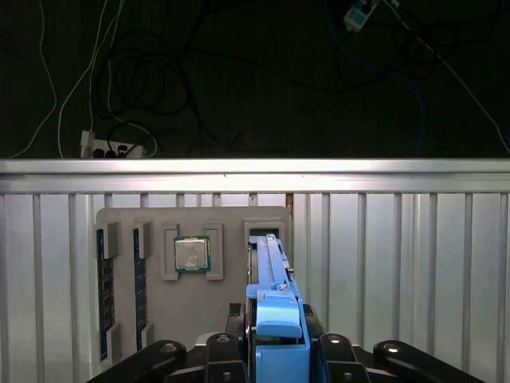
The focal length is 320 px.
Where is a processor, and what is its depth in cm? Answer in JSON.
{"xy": [192, 254], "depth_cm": 32.7}
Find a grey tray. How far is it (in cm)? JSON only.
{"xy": [232, 219], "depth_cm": 33.9}
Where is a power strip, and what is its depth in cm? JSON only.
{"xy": [112, 147], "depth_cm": 115.6}
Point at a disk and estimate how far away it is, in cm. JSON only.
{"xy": [275, 315], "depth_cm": 12.3}
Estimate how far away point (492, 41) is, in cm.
117.7
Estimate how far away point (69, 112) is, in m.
1.176
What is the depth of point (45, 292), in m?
0.348
